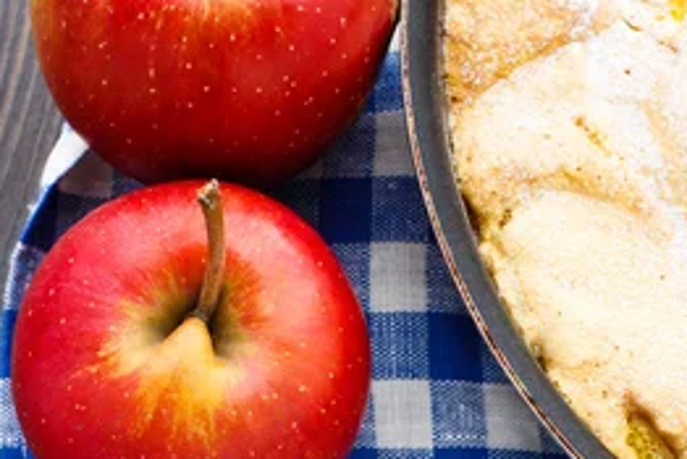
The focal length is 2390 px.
Query: How far would I have to move to get from the apple stem near x=213, y=253 to the red apple near x=213, y=1 in a straight line (cm)? No need to be exact. Digits only.
Result: 5
Query: distance camera the apple stem
In cm, please. No need to be exact. Digits only.
Result: 46
Query: Distance of the surface at x=174, y=384 from camera < 30 cm?
Result: No
